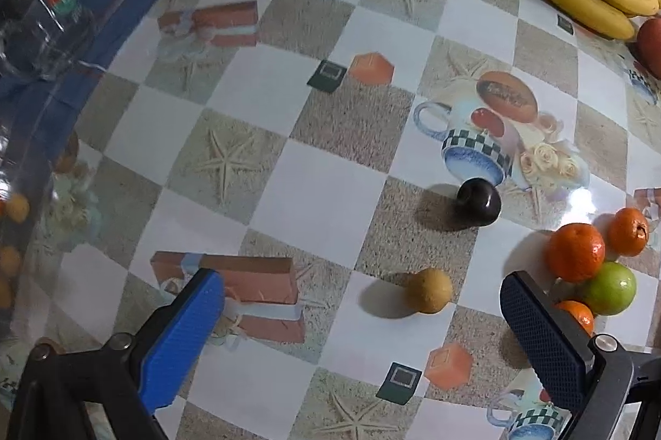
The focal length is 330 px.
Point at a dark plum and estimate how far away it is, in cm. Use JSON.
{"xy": [479, 202], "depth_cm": 18.2}
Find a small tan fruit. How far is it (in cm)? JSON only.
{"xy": [427, 291], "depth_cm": 16.5}
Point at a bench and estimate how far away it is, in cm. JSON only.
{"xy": [322, 182], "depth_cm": 20.1}
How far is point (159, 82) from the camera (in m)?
0.21
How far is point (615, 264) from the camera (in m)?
0.17
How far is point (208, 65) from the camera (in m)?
0.22
